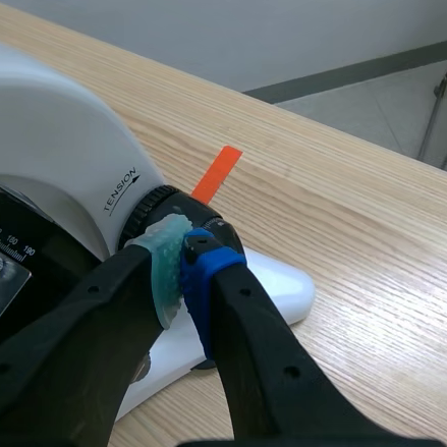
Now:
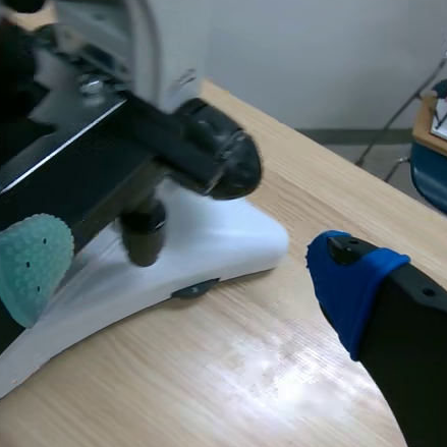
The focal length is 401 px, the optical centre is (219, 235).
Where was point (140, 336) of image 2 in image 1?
[166, 410]
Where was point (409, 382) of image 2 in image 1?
on the gripper
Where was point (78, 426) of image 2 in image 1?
out of view
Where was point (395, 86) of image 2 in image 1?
out of view
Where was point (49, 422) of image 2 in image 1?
out of view
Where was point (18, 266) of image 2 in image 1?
on the gripper
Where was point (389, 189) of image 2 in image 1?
out of view
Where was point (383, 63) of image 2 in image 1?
out of view
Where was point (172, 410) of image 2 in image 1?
out of view
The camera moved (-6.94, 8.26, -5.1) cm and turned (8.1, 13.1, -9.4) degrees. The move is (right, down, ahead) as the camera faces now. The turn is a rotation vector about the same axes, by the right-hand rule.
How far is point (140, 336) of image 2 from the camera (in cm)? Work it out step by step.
Match in image 1: (166, 410)
Lens distortion: small
Corrected for the turn = (166, 410) rotated by (-8.1, -13.1, 9.4) degrees = (22, 477)
Shift in y = 477 - 336 = 141 px
Pixels from centre = 477 - 235 = 242 px
Depth = (focal length · move down - pixels from centre · move ahead) / shift = (401 · 8.26 - 242 · (-5.1)) / 141 = (3312.26 - (-1234.2)) / 141 = 4546.46 / 141 = 32.2 cm
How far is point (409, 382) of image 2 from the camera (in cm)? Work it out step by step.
Match in image 1: it moves with the camera, so can't triangulate
Depth by eye ≈ 8.7 cm
